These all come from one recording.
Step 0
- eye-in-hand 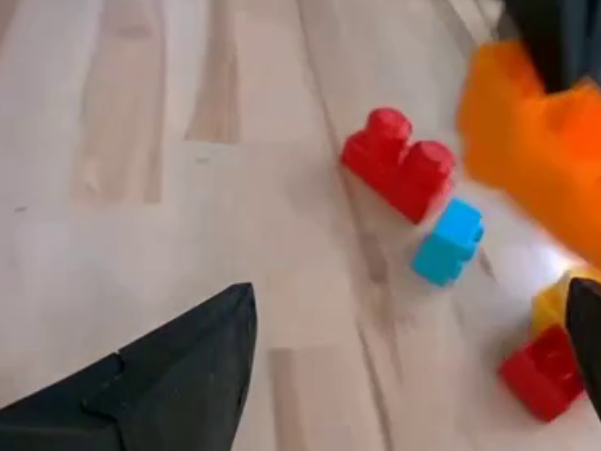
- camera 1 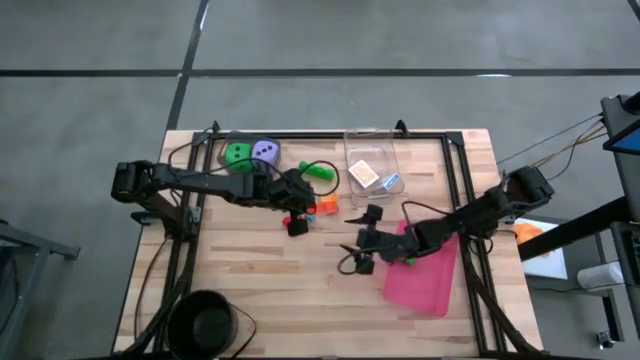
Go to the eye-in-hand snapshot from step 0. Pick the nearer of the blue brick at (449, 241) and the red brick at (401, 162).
the blue brick
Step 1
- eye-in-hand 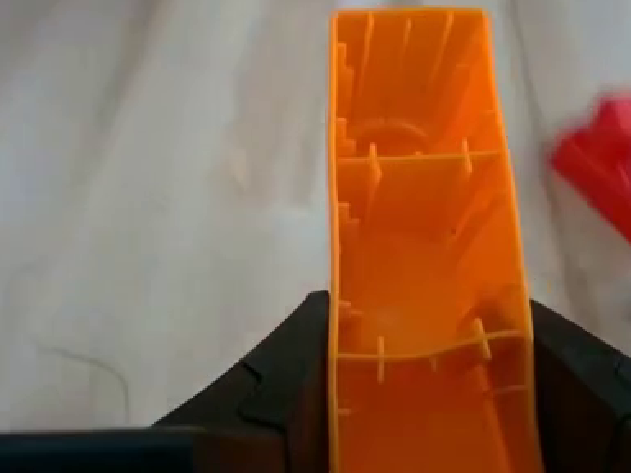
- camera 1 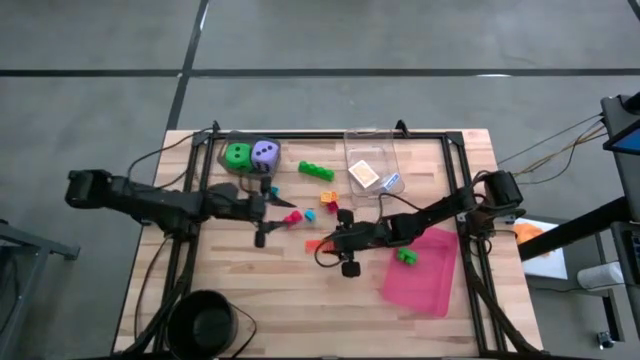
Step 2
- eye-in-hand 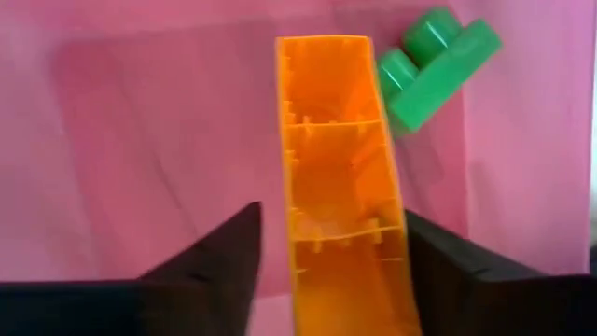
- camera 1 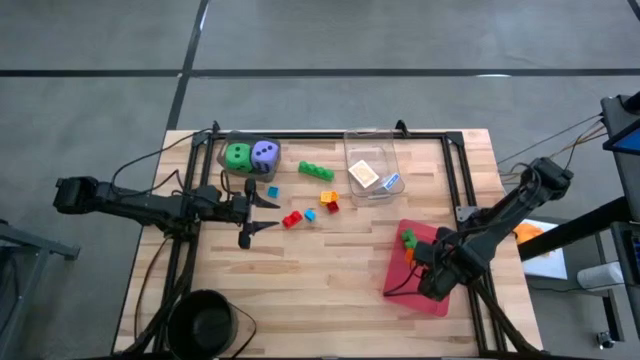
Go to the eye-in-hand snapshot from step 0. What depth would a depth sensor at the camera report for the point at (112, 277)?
around 24.2 cm
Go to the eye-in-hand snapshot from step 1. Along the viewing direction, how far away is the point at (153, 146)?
around 22.8 cm
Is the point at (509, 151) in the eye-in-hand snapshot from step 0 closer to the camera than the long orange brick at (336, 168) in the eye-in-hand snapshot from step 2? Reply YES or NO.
NO
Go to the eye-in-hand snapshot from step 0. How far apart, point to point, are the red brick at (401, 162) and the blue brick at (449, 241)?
around 6.6 cm
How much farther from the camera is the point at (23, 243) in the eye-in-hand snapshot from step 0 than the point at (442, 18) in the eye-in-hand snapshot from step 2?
8.9 cm
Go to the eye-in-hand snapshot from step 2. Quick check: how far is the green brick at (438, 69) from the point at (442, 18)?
around 2.8 cm
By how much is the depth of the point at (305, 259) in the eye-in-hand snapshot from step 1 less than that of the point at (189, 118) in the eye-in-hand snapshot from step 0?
11.6 cm
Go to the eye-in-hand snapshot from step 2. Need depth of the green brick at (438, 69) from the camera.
around 15.3 cm
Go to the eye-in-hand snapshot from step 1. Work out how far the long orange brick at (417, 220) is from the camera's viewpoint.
around 10.7 cm
